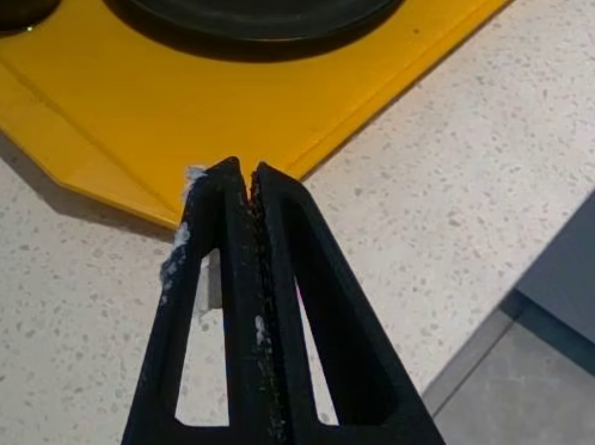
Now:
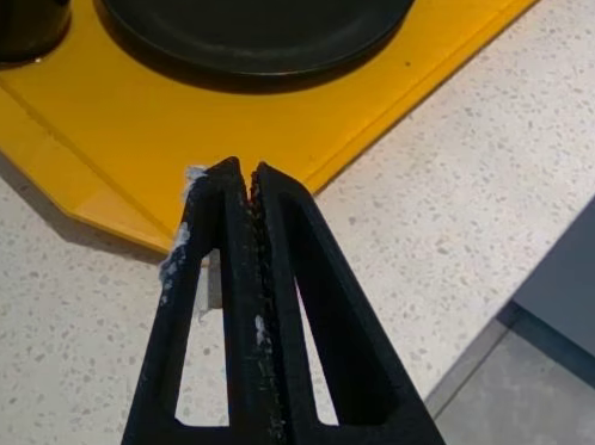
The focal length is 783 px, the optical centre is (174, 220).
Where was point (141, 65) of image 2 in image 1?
[138, 32]
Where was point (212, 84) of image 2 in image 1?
[211, 52]
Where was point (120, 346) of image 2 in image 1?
[114, 322]
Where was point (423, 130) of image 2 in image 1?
[433, 99]
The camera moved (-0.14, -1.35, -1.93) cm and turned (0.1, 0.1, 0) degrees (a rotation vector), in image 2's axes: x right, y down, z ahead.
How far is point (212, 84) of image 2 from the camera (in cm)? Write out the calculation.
In image 1: (211, 52)
Lens distortion: small
Without the rotation = (211, 52) rotated by (-0.1, -0.1, 0) degrees = (210, 53)
Disparity in y = 53 − 84 = -31 px
Pixels from centre = 53 − 220 = -167 px
Depth = (focal length × move down − pixels from centre × move ahead) / disparity = (783 × (-1.35) − (-167) × (-1.93)) / (-31) = (-1057.05 − 322.31) / (-31) = -1379.36 / (-31) = 44.5 cm
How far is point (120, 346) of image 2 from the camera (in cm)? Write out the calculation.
In image 1: (114, 322)
Lens distortion: small
Without the rotation = (114, 322) rotated by (-0.1, -0.1, 0) degrees = (113, 323)
Disparity in y = 323 − 346 = -23 px
Pixels from centre = 323 − 220 = 103 px
Depth = (focal length × move down − pixels from centre × move ahead) / disparity = (783 × (-1.35) − 103 × (-1.93)) / (-23) = (-1057.05 − (-198.79)) / (-23) = -858.26 / (-23) = 37.3 cm
